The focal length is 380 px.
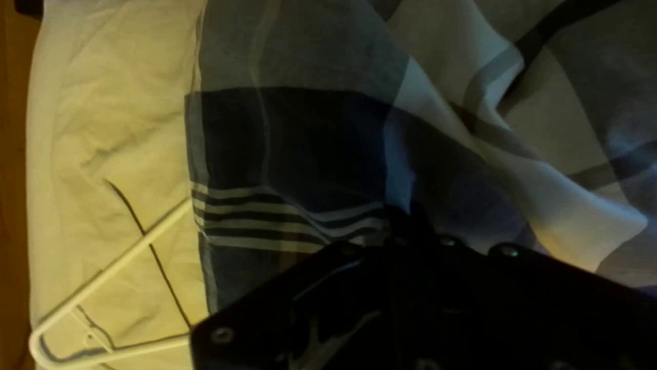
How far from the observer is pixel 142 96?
282 mm

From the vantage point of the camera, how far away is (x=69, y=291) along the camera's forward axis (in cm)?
31.2

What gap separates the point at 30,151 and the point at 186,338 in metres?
0.19

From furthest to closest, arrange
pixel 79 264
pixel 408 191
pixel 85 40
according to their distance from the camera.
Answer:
pixel 79 264 > pixel 85 40 > pixel 408 191

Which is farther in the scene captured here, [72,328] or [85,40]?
[72,328]

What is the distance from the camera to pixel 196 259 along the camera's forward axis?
29.7 cm

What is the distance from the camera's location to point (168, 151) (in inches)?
11.28

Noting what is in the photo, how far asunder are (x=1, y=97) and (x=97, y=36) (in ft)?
3.14

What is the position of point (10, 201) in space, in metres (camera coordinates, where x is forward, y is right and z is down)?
(1.001, -0.851, 0.041)

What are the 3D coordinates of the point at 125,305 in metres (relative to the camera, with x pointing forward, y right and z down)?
(0.308, -0.168, 0.097)

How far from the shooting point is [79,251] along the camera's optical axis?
303 millimetres

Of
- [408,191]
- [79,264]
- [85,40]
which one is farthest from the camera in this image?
[79,264]

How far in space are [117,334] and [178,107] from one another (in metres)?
0.20

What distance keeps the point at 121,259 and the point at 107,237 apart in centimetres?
2.1

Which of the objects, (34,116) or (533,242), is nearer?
(533,242)

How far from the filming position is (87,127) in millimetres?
285

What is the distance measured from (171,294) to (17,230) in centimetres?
100.9

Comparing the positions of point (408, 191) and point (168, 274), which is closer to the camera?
point (408, 191)

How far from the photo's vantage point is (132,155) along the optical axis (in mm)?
287

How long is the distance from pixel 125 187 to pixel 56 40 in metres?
0.12

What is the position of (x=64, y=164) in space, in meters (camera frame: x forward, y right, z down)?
(0.289, -0.204, -0.017)

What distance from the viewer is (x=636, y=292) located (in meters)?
0.10

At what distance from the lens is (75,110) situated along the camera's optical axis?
0.932ft
